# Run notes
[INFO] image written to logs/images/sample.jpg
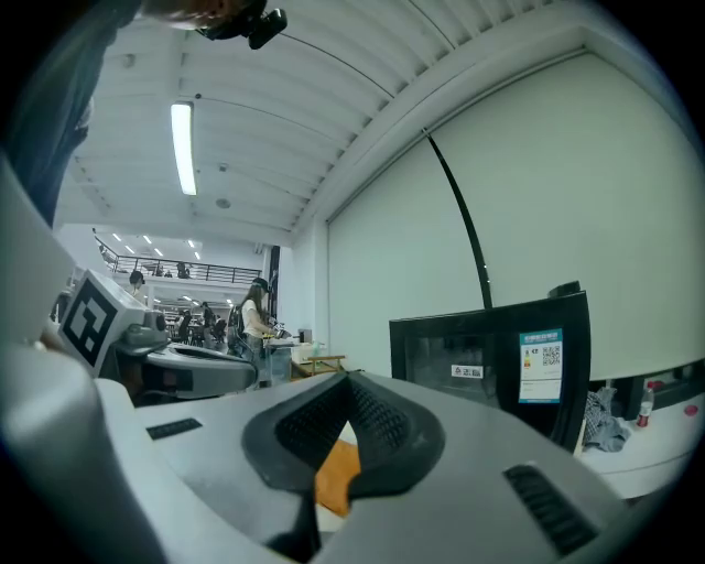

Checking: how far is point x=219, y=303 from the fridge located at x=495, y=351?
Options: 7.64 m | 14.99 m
7.64 m
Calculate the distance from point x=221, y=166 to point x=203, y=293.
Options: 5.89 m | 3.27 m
5.89 m
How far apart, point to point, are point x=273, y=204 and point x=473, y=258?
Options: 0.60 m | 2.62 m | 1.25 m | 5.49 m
2.62 m
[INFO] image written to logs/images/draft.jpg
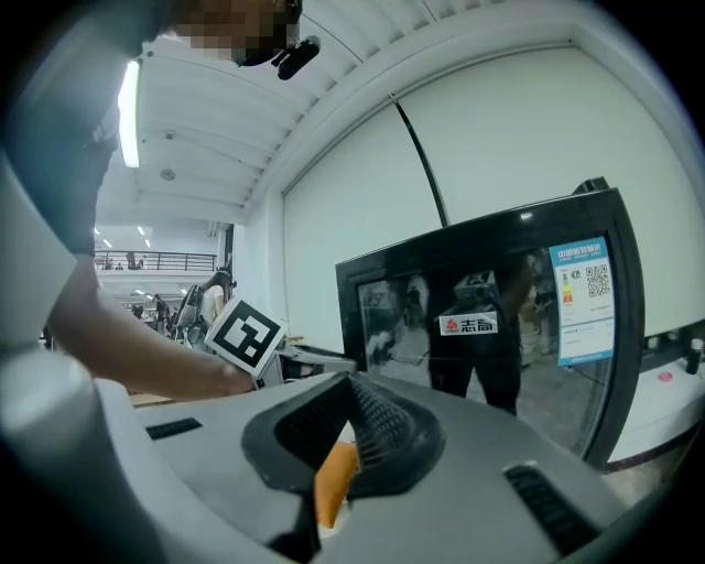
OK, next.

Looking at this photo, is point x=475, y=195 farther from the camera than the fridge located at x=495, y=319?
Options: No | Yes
Yes
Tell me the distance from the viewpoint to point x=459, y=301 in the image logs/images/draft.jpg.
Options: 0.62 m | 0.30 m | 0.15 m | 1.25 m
0.15 m
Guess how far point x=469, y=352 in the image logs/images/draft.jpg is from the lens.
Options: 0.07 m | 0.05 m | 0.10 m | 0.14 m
0.14 m
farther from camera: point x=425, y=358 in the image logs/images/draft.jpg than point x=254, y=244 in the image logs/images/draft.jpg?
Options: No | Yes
No
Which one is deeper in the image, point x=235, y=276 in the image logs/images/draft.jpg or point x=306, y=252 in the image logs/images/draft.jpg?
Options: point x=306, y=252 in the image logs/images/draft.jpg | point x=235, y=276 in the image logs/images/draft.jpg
point x=235, y=276 in the image logs/images/draft.jpg
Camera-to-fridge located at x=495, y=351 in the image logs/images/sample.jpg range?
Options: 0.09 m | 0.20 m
0.20 m
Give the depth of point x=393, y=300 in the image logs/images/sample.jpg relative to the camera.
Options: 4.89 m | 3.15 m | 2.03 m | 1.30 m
1.30 m
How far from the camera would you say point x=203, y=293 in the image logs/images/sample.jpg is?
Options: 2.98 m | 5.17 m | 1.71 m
5.17 m
